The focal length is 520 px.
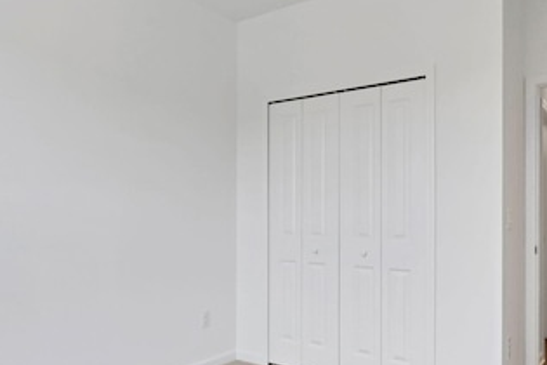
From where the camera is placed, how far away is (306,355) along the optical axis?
12.9ft

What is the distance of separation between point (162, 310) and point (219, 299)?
26.5 inches

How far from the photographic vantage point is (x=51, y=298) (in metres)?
2.71

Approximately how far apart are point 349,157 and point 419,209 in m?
0.59

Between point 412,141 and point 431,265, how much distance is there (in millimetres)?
798

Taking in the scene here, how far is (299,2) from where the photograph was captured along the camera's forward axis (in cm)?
409

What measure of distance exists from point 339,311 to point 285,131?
55.3 inches

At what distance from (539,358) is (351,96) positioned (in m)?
2.23

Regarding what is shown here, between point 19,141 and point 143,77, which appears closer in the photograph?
point 19,141

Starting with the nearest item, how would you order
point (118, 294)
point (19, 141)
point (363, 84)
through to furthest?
1. point (19, 141)
2. point (118, 294)
3. point (363, 84)

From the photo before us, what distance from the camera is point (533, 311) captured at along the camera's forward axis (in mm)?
3965

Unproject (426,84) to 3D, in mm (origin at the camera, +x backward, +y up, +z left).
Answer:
(-3619, 607, -922)

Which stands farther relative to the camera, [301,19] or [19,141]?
[301,19]

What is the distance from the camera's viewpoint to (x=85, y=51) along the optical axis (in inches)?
119

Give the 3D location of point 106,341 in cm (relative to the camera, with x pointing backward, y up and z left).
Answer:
(-305, -99, 103)

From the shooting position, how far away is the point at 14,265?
2.53 meters

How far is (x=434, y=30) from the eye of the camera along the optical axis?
3609 millimetres

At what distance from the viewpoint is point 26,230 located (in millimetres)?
2609

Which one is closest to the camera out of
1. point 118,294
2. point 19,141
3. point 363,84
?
point 19,141

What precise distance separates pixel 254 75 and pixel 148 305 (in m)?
2.02

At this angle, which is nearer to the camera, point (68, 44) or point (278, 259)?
point (68, 44)

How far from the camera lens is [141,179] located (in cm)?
338

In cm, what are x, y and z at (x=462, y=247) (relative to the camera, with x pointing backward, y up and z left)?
(-344, -41, -110)
